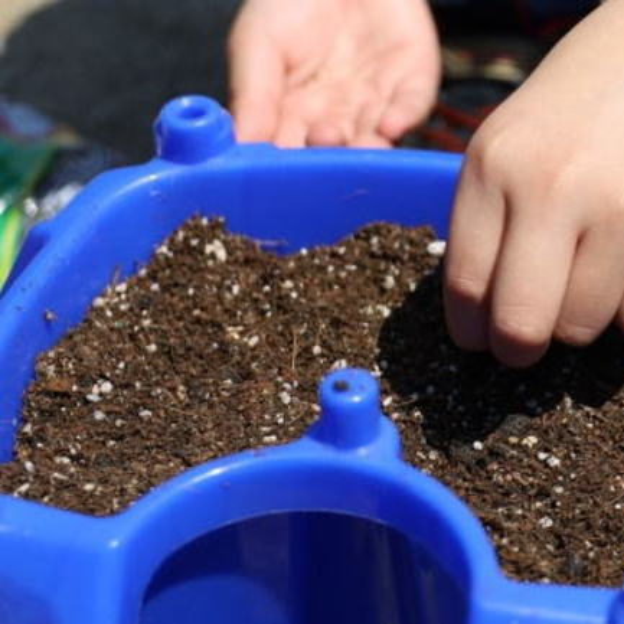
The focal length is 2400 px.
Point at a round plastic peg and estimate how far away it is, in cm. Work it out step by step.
Location: (349, 409)
Endpoints: (340, 447), (356, 369)
Span in pixels = sqrt((356 - 340)^2 + (447 - 369)^2) = 80 px
True span ≈ 2.2 cm
Depth = focal length * true span / span in pixels = 2400 * 2.2 / 80 = 66.0 cm
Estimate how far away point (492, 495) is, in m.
0.701
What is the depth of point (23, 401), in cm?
72.4
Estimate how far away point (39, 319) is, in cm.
73.4
